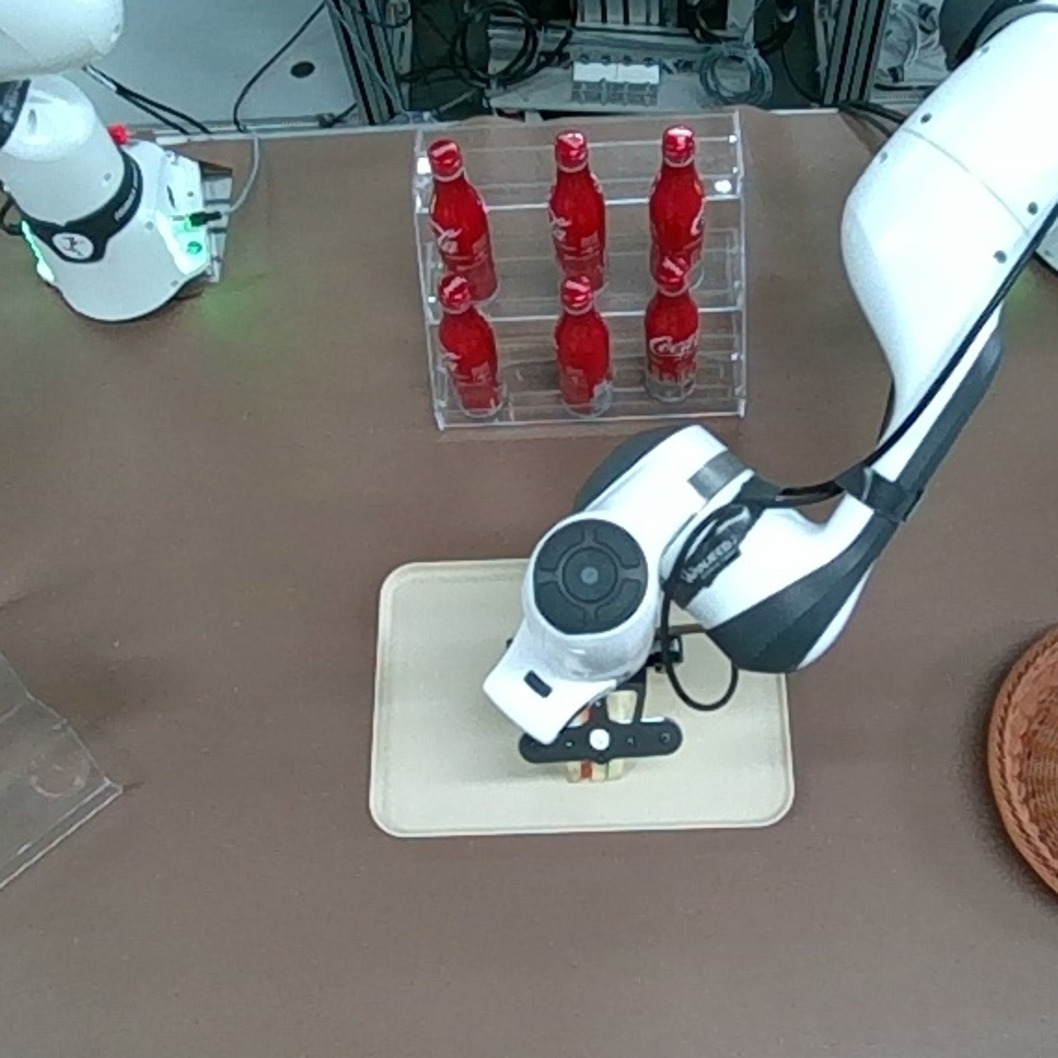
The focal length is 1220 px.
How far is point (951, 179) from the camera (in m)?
0.680
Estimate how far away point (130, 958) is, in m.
1.050
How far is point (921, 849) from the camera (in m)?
1.056
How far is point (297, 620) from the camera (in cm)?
116.8
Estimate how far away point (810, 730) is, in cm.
110.0
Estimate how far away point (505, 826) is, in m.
1.074
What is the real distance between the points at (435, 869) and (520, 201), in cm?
72.4
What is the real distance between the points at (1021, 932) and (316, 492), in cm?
77.2
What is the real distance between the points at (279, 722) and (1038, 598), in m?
0.715
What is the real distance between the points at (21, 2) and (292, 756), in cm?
64.9
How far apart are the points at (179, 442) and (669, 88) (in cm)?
140.9
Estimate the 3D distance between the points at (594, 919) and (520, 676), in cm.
29.6
